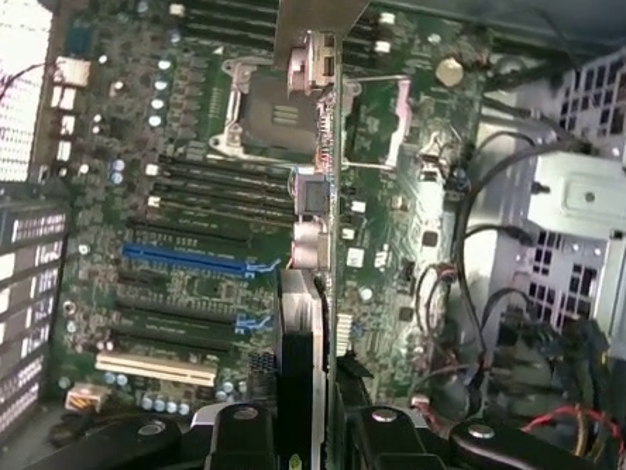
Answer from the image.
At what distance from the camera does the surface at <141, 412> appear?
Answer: Around 16.1 inches.
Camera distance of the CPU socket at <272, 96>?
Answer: Maybe 15.7 inches.
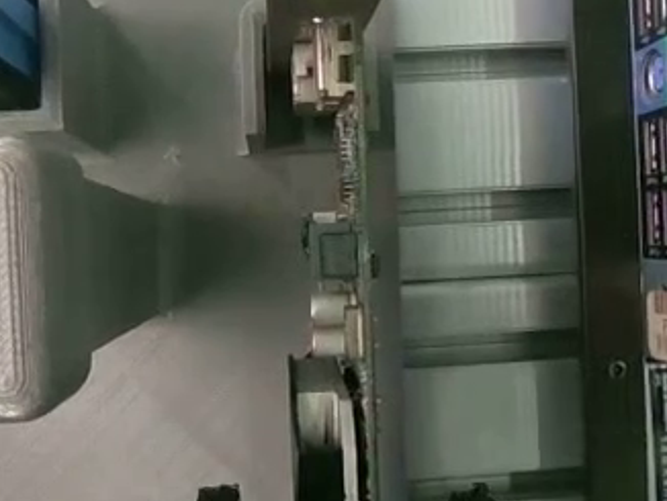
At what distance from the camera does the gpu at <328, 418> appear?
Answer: Around 5.7 inches.
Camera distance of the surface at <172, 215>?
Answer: Maybe 8.5 inches.
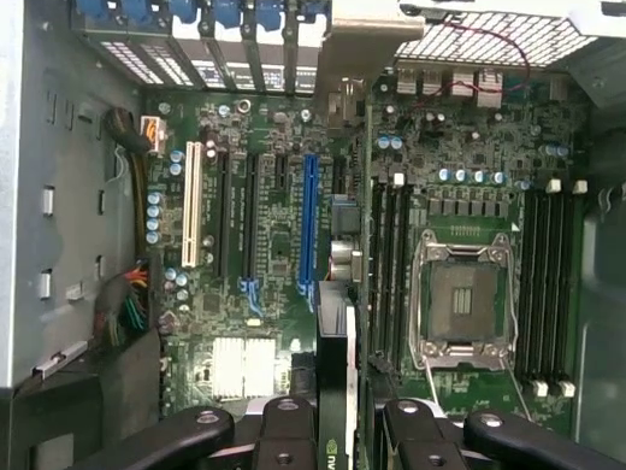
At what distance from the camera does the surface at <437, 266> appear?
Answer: Around 13.7 inches.
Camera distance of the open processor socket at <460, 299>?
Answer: Maybe 13.8 inches.
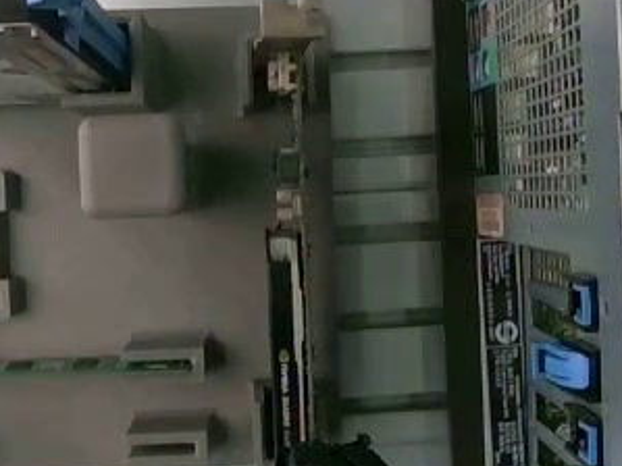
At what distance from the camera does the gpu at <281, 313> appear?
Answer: Around 11.8 inches.
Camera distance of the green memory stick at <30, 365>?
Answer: Maybe 14.0 inches.
